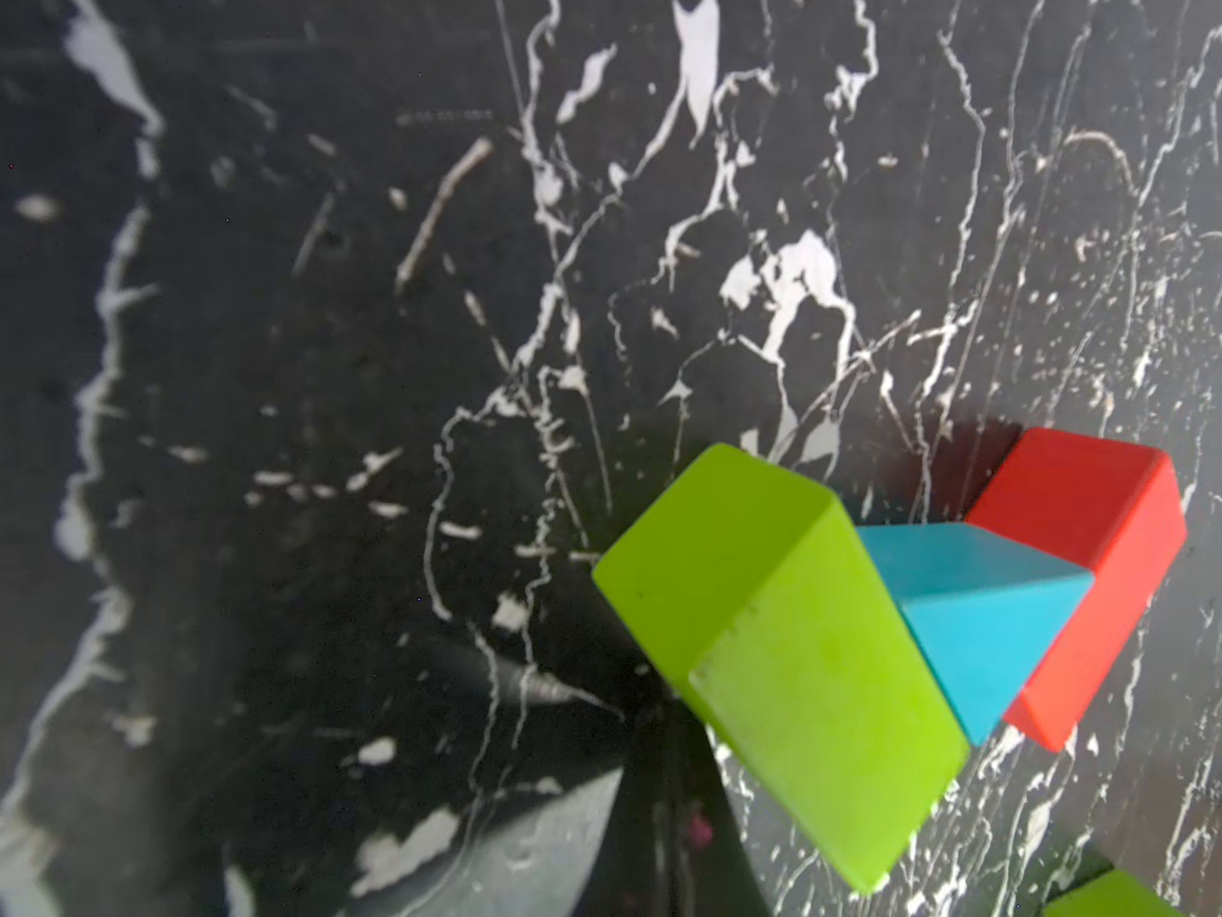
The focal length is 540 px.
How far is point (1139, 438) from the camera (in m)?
0.161
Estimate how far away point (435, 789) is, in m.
0.079
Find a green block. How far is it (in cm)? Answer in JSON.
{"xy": [739, 580], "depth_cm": 6.7}
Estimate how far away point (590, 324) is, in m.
0.077
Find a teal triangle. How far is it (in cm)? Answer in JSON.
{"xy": [985, 597], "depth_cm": 8.5}
